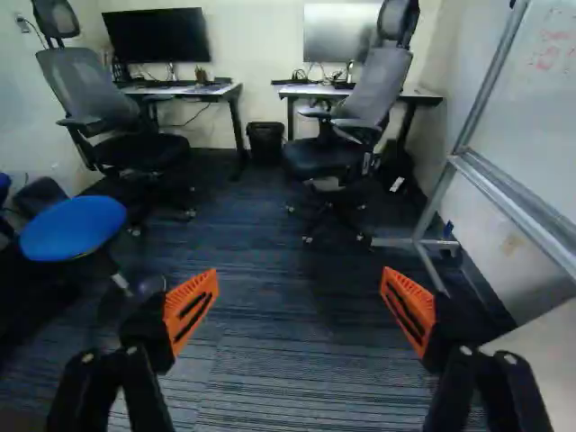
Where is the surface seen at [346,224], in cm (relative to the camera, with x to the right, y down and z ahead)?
(36.2, -1.3, 154.8)

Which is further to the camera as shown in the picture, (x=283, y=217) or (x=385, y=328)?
(x=283, y=217)

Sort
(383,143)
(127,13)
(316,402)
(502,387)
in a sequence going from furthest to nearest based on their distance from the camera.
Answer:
(383,143) > (127,13) > (316,402) > (502,387)

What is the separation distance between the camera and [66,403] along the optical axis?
0.08m

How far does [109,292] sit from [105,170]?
738mm

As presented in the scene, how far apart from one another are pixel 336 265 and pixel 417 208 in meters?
0.99

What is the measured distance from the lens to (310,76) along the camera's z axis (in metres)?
1.97

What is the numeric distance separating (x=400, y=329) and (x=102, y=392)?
3.844 ft

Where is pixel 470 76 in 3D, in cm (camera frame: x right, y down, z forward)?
(108.6, -93.6, 130.6)

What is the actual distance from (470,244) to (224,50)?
243.5cm

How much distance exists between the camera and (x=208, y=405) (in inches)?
31.62

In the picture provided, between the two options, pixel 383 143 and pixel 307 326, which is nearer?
pixel 307 326

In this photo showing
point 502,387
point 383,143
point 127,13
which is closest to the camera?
point 502,387

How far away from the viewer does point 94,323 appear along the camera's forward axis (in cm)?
101.6

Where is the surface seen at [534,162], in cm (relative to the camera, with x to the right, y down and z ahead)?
(73.4, -19.8, 64.2)

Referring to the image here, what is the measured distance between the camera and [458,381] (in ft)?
0.30

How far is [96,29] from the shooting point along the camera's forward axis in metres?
1.73

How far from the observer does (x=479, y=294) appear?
1169 mm

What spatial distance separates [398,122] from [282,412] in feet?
7.98

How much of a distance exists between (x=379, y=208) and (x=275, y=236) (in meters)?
0.90

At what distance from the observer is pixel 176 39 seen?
5.588 ft

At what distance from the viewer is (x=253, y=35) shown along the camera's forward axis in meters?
1.80
